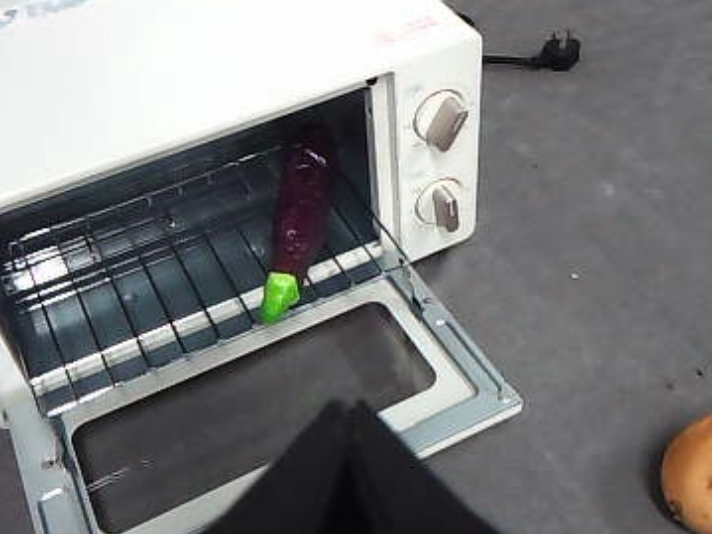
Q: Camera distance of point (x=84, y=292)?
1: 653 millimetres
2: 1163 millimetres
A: 1
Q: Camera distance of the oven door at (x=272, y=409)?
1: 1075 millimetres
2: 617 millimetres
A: 2
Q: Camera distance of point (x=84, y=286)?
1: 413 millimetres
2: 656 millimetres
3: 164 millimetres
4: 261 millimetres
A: 2
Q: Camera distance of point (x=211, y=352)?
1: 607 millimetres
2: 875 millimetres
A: 1
